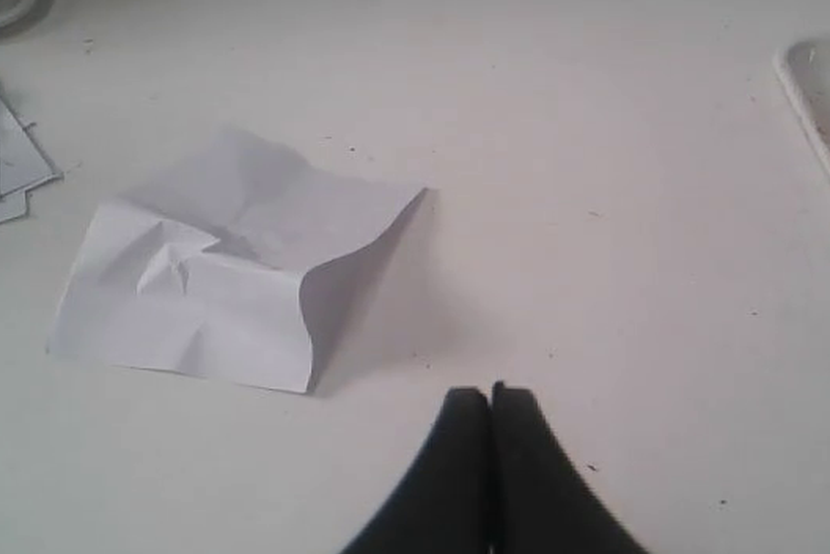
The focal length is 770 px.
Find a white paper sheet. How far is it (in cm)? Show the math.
Location: (219, 271)
Opposite edges: (91, 224), (346, 304)
Size in the image = √((346 − 91)² + (304 − 224)²) = 267 px
True size ≈ 10.7 cm
Depth = focal length × true size ÷ size in the image = 770 × 10.7 ÷ 267 = 30.9 cm
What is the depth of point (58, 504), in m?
0.25
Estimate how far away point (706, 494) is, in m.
0.25
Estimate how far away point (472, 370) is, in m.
0.28
